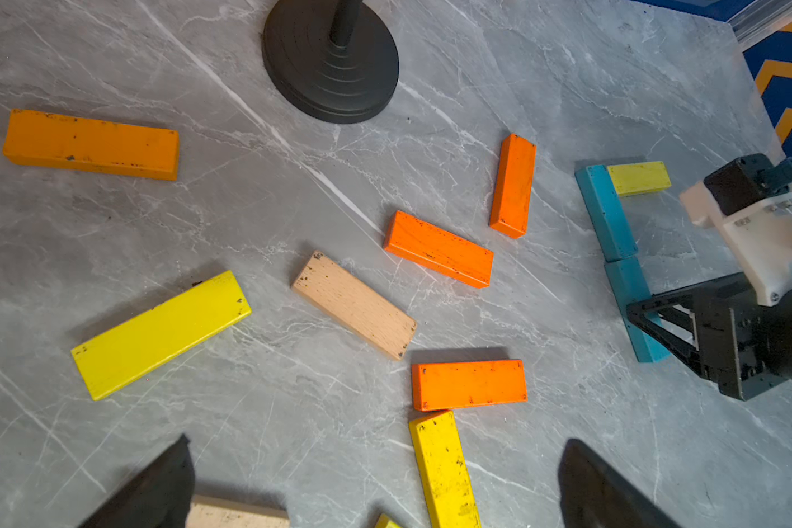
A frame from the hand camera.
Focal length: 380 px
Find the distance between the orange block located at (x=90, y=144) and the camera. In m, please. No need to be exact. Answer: 0.23 m
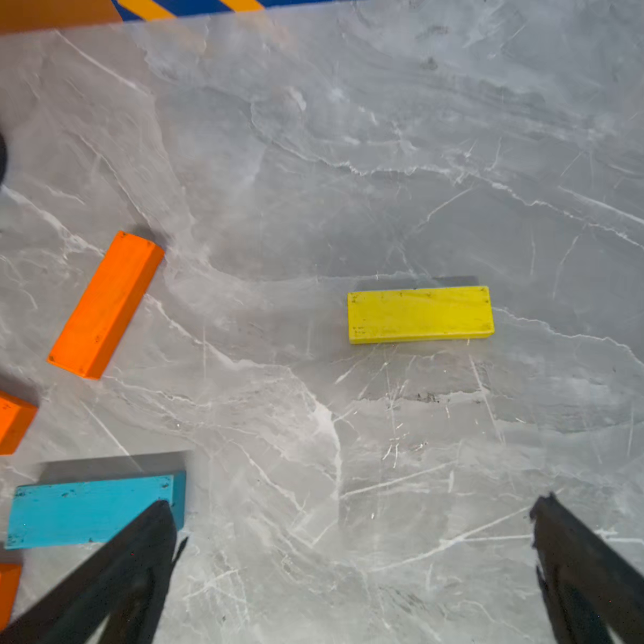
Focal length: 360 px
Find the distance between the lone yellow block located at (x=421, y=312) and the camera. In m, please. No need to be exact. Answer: 0.23 m
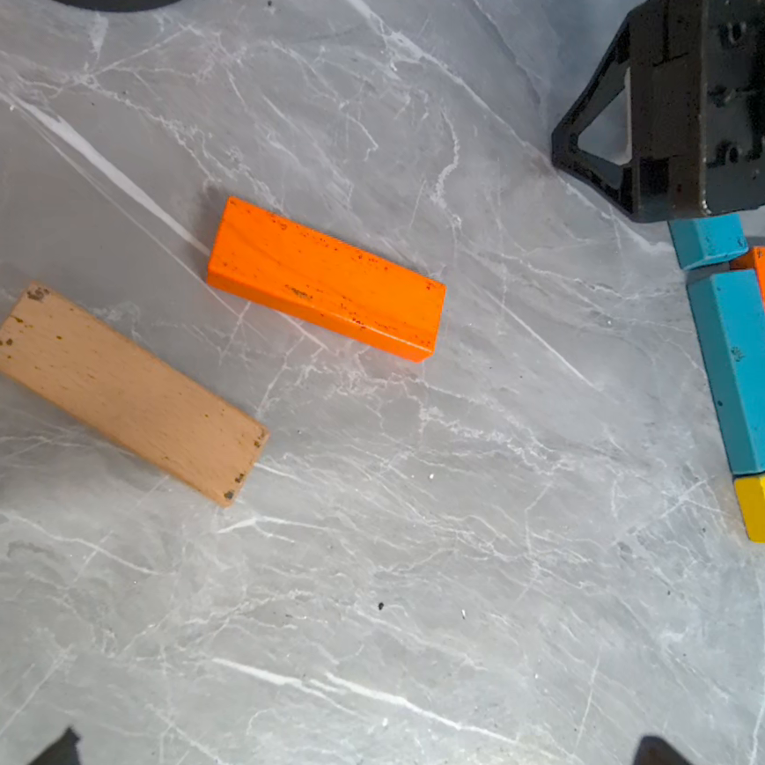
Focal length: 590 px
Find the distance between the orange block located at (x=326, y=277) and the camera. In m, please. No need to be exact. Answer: 0.22 m
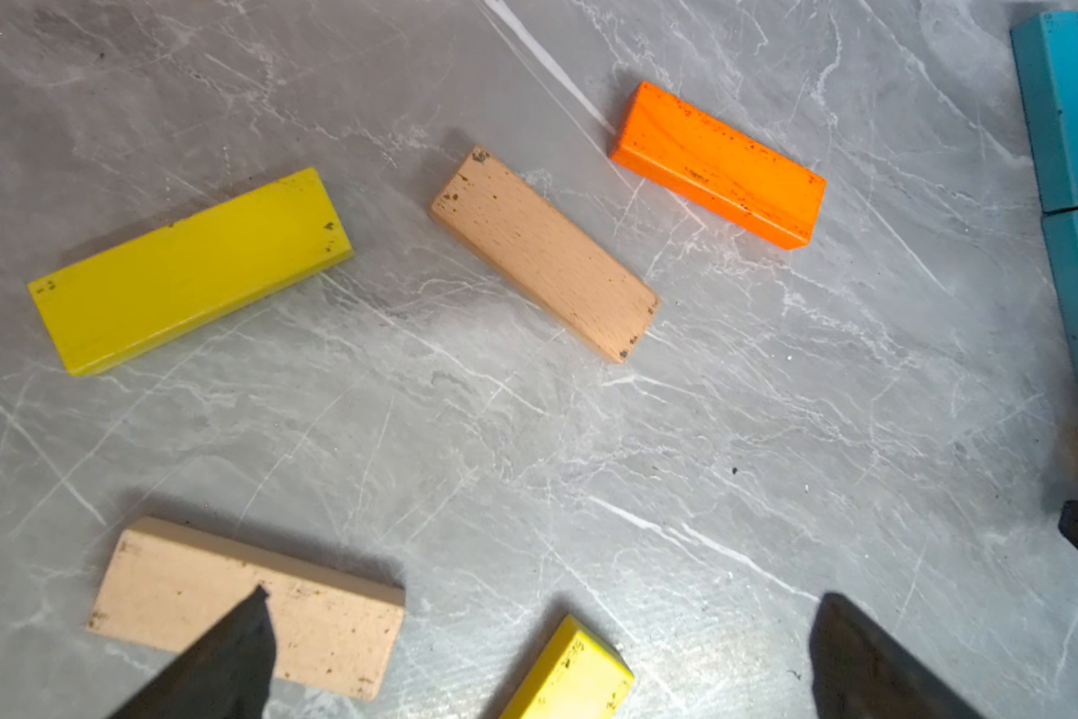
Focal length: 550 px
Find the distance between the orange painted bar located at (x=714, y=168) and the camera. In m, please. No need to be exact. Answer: 0.22 m
